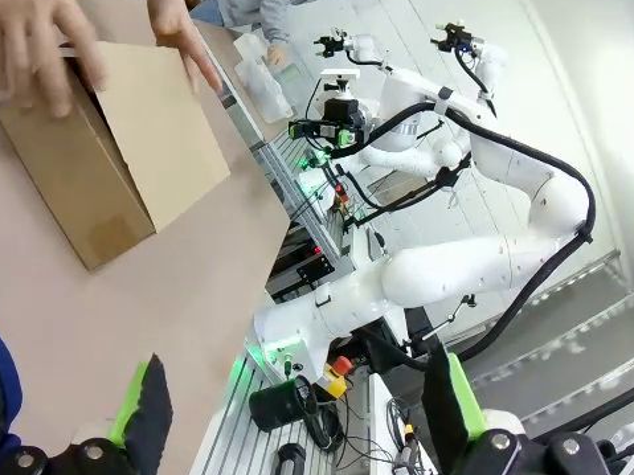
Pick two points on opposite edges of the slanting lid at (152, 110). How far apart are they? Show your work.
True size: about 17.4 cm
Opposite edges: (123, 44), (193, 203)
Size in pixels = sqrt((193 - 123)^2 + (203 - 44)^2) = 174 px
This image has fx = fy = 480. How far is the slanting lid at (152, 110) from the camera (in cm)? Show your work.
Depth = focal length * true size / size in pixels = 480 * 17.4 / 174 = 48.0 cm
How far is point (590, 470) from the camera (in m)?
0.073
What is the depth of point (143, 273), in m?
0.506
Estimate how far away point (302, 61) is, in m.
3.302
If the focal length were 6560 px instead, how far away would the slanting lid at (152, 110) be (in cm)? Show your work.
Depth = focal length * true size / size in pixels = 6560 * 17.4 / 174 = 656.0 cm
